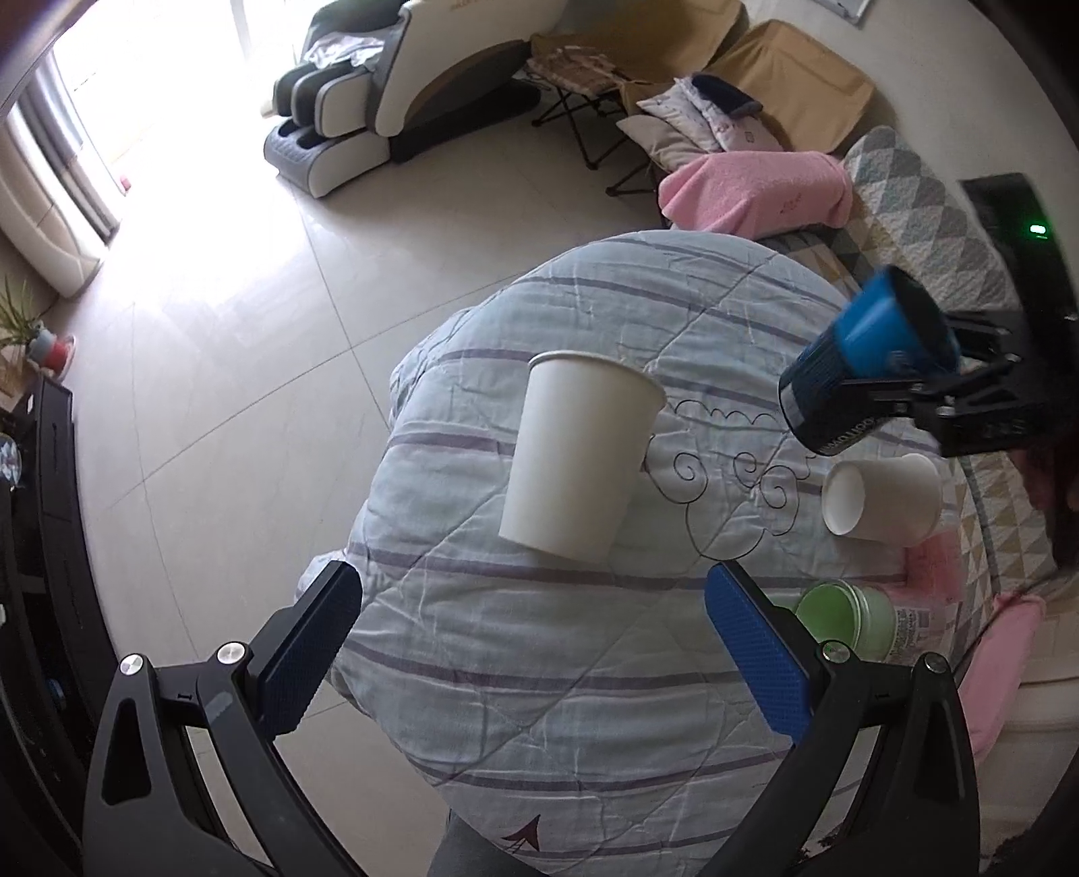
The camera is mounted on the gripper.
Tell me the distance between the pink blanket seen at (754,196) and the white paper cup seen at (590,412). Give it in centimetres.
The distance from the pink blanket seen at (754,196) to the white paper cup seen at (590,412) is 75cm.
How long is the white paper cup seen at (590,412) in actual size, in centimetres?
Measured along its longest side, the white paper cup seen at (590,412) is about 9cm.
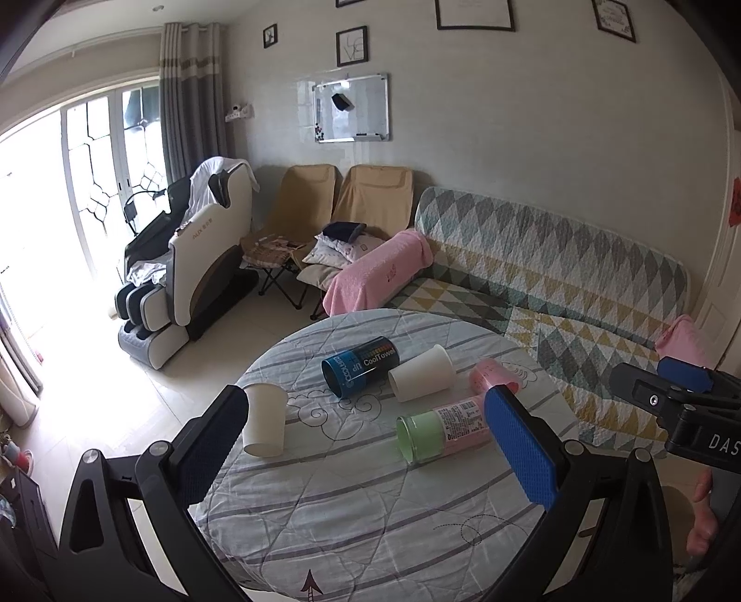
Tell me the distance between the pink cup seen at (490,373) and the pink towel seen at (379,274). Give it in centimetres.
The distance from the pink cup seen at (490,373) to the pink towel seen at (379,274) is 78cm.
